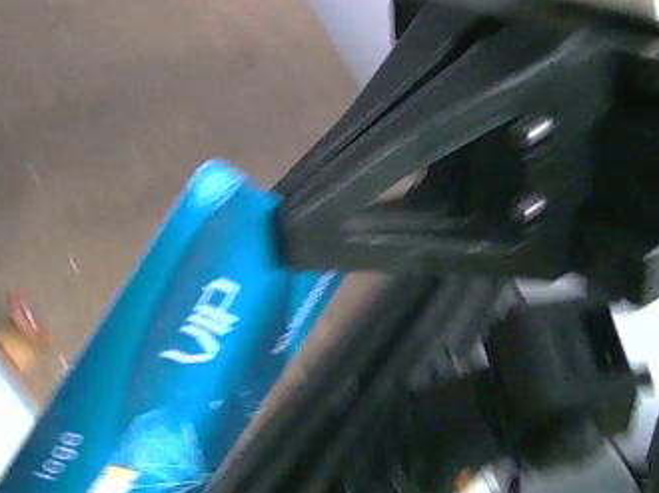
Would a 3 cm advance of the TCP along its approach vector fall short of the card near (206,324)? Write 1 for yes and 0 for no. 1
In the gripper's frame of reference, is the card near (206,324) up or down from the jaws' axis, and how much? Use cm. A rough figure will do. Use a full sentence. The TCP, moving up or down in the gripper frame to center on the card near (206,324), needs to go 3 cm down.
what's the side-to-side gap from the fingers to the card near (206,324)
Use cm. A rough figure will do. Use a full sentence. Measured sideways from the fingers, the position of the card near (206,324) is 2 cm to the left.
